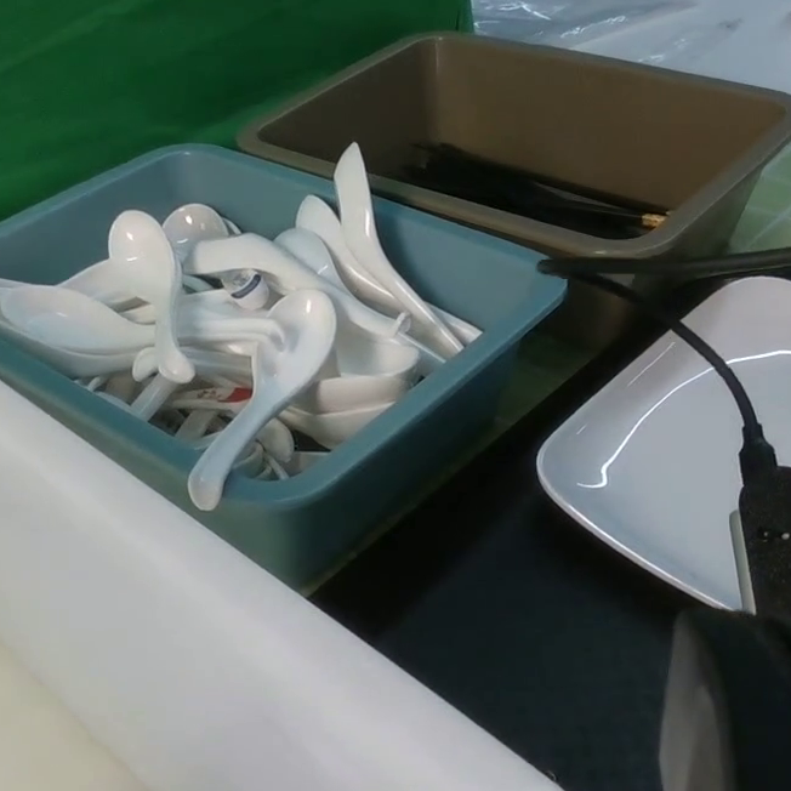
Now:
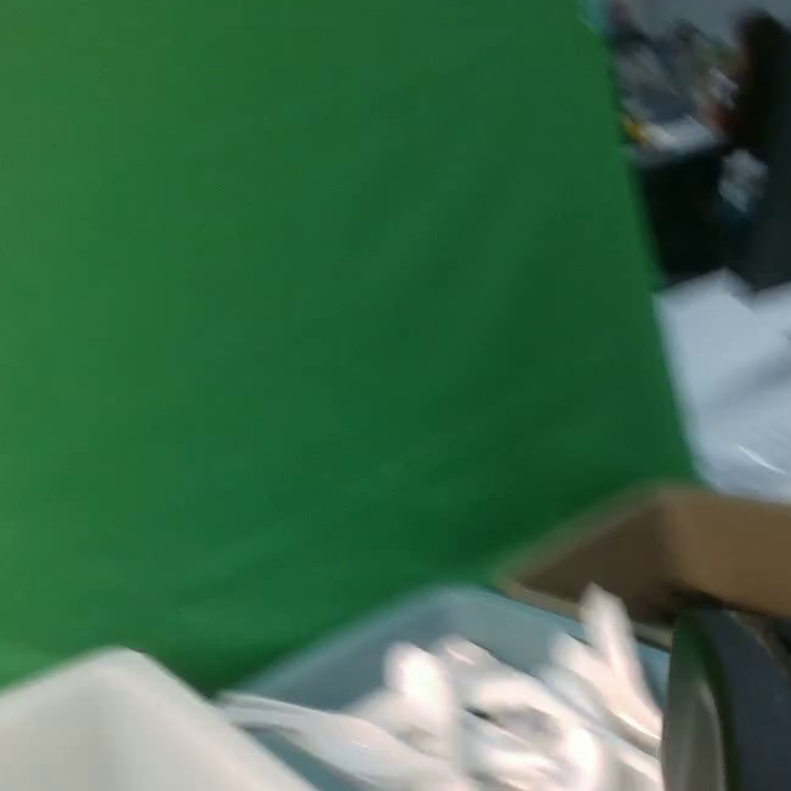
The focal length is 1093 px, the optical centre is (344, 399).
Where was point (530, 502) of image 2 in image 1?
[275, 44]
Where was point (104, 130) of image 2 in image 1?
out of view
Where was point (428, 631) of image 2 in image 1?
[156, 193]
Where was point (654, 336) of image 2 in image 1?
out of view
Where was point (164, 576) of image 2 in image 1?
out of view
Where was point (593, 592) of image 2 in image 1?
[347, 150]
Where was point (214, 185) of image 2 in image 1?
out of view
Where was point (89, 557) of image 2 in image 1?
out of view
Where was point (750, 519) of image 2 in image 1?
[515, 68]
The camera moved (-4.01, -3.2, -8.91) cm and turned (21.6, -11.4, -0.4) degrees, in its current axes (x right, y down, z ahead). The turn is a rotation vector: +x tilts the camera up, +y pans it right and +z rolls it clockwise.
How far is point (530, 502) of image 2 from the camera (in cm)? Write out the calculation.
In image 1: (275, 44)
Lens distortion: small
Without the rotation = (275, 44) rotated by (-21.6, 11.4, 0.4) degrees = (495, 468)
Disparity in x = 495 - 530 = -35 px
Pixels from centre = 495 - 344 = 151 px
Depth = (focal length * move right - pixels from centre * move ahead) / disparity = (1093 * (-4.01) - 151 * (-8.91)) / (-35) = (-4382.93 - (-1345.41)) / (-35) = -3037.52 / (-35) = 86.8 cm
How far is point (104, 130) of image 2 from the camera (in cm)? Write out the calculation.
In image 1: out of view, so can't triangulate
Depth: about 64.3 cm
